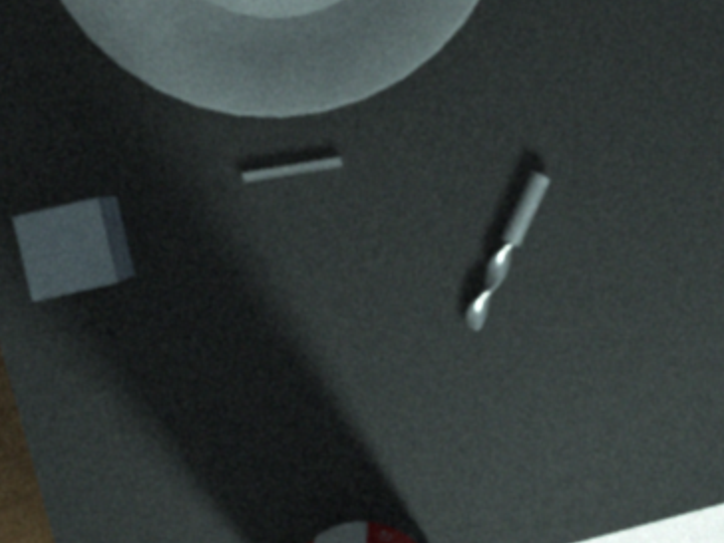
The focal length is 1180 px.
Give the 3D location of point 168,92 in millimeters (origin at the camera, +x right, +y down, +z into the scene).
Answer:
(-96, -89, 584)

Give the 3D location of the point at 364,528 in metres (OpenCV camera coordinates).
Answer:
(0.002, 0.123, 0.575)

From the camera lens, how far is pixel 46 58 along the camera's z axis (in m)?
0.607

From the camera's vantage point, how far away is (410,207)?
2.008 feet

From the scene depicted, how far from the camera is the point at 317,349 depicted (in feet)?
2.029

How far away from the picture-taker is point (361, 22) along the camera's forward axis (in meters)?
0.595

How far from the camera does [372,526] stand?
0.579 metres

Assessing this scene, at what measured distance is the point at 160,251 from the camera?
615 millimetres

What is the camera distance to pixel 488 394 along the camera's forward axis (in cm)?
62.0

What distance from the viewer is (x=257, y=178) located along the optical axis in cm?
60.7

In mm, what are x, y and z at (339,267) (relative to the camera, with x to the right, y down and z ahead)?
(-12, -2, 615)

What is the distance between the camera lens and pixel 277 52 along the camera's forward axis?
0.596 meters
